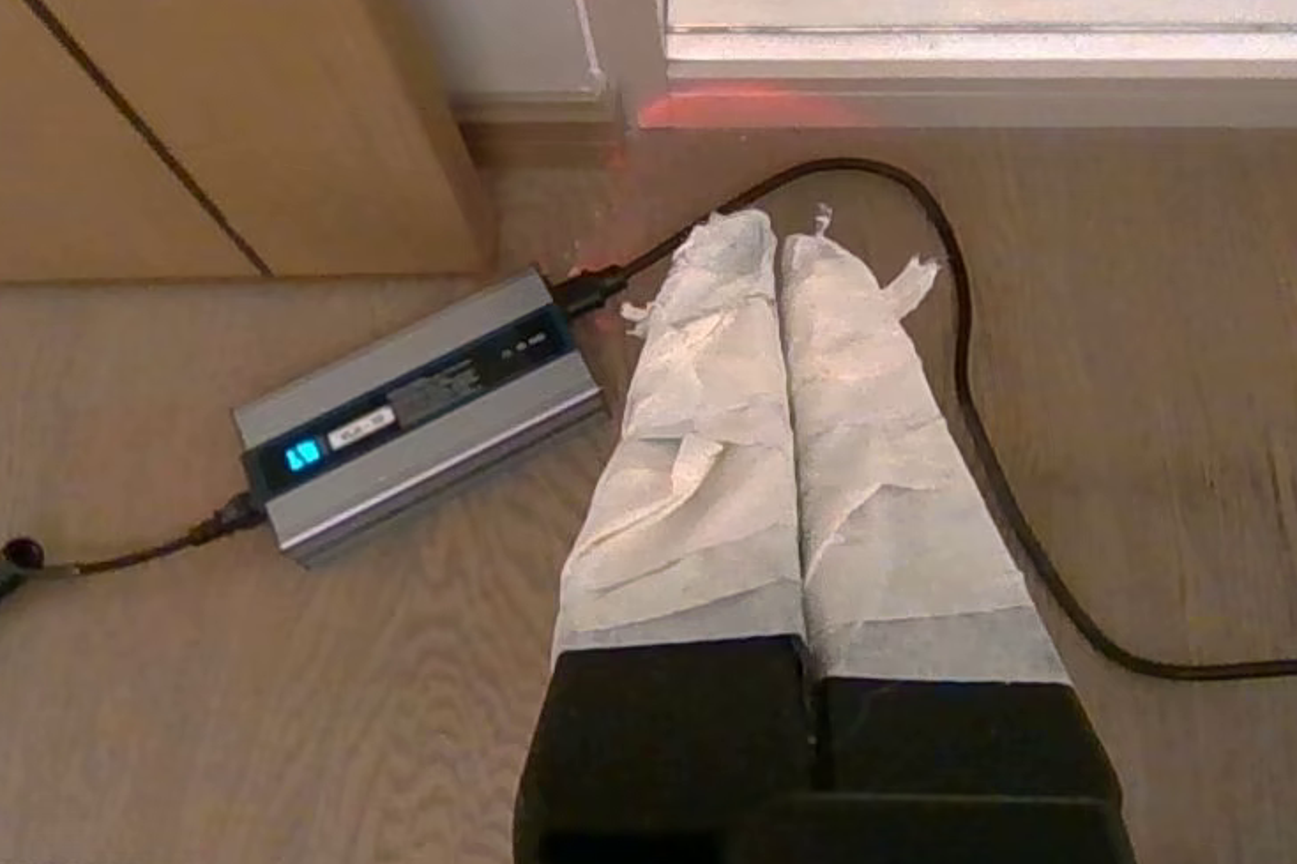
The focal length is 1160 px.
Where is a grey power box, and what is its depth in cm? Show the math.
Pixel: (467, 386)
Edge pixels: (255, 495), (573, 342)
Apparent size = sqrt((573 - 255)^2 + (495 - 342)^2) = 353 px
True size ≈ 21.0 cm
Distance = focal length * true size / apparent size = 1160 * 21.0 / 353 = 69.0 cm
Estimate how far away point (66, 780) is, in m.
0.680
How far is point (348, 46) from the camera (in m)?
0.556
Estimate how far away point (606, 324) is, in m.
0.760
